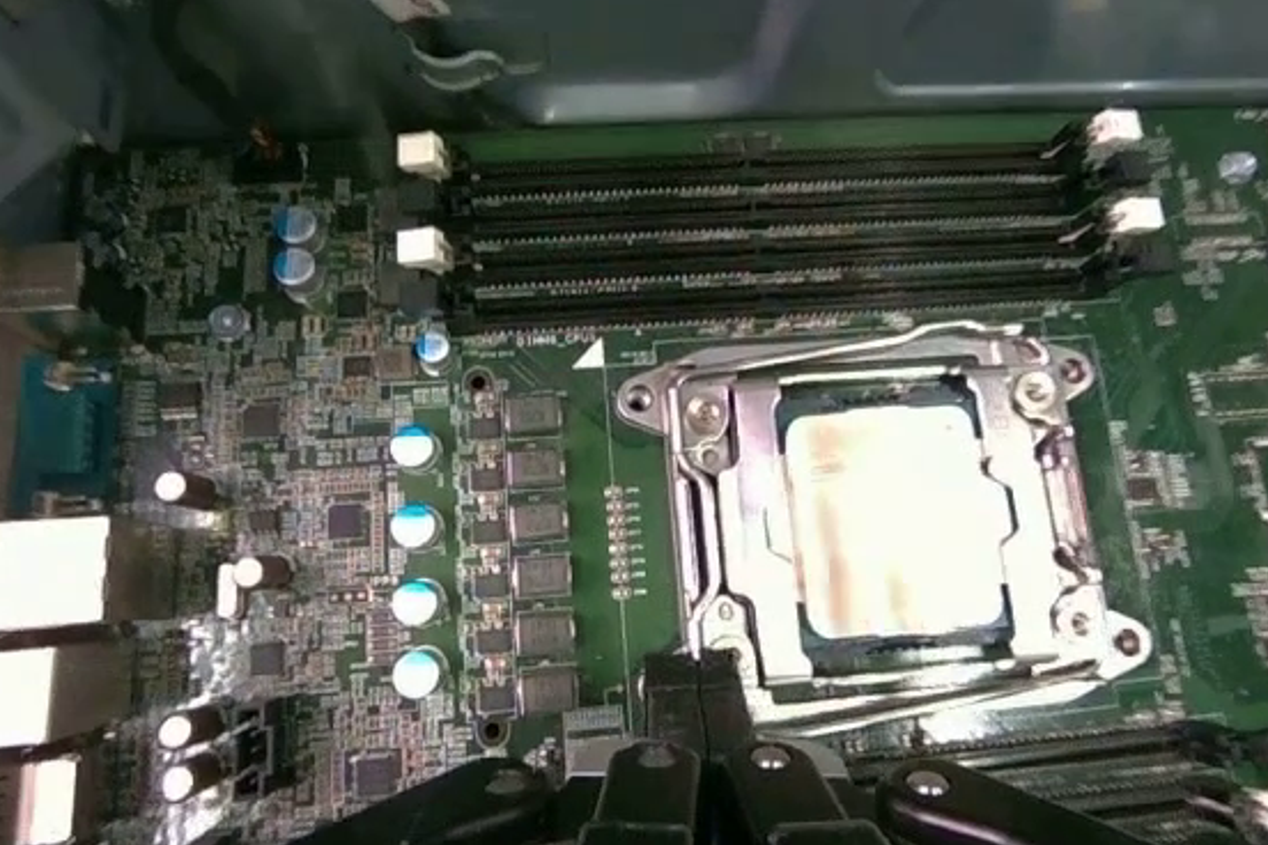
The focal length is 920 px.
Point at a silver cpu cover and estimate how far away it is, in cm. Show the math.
Position in the image: (883, 522)
Opposite edges: (679, 550), (1082, 499)
Apparent size = sqrt((1082 - 679)**2 + (550 - 499)**2) = 406 px
True size ~ 8.3 cm
Depth = focal length * true size / apparent size = 920 * 8.3 / 406 = 18.8 cm
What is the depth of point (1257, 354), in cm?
20.2
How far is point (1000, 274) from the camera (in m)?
0.199
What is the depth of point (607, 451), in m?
0.184
